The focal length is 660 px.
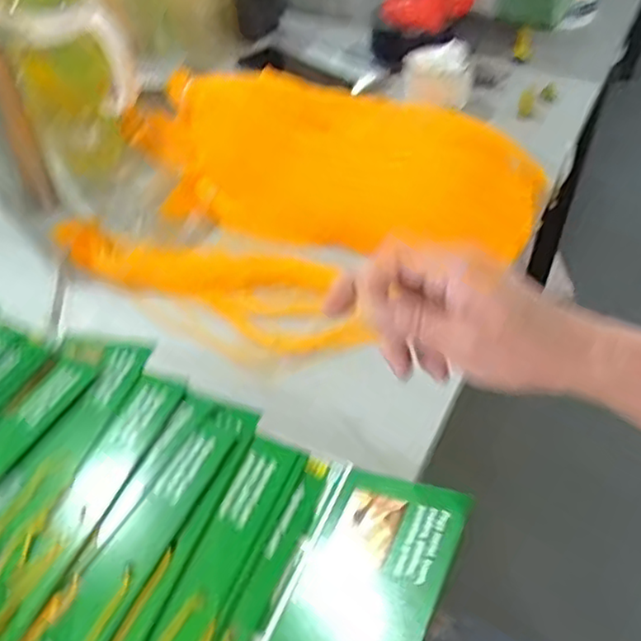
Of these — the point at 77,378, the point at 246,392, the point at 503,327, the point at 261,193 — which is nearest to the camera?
the point at 503,327

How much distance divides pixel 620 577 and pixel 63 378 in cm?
91.8

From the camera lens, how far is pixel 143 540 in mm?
381

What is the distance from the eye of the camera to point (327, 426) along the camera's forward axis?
0.52m

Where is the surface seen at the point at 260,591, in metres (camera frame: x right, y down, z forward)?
(-0.034, 0.154, 0.374)

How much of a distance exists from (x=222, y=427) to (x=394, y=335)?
0.472 feet

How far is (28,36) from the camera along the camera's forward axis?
62.3cm

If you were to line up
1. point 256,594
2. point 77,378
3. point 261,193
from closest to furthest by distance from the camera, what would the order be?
point 256,594, point 77,378, point 261,193

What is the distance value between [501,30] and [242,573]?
0.80 meters

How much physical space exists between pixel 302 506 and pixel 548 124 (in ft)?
2.09

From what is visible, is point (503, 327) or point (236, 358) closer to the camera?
point (503, 327)

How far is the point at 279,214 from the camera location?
67.8cm

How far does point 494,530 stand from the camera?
41.40 inches

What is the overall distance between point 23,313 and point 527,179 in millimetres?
509

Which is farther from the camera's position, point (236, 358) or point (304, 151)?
point (304, 151)

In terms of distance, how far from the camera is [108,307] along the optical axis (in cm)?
60.7

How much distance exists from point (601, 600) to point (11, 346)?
947 millimetres

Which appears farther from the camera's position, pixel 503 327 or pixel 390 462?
pixel 390 462

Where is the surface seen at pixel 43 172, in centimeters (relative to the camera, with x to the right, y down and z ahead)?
(-29.2, -15.6, 69.7)

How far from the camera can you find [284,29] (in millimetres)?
950

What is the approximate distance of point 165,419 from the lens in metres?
0.43

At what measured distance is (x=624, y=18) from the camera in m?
1.22

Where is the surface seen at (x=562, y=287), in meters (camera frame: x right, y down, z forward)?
(0.572, -0.078, 1.559)
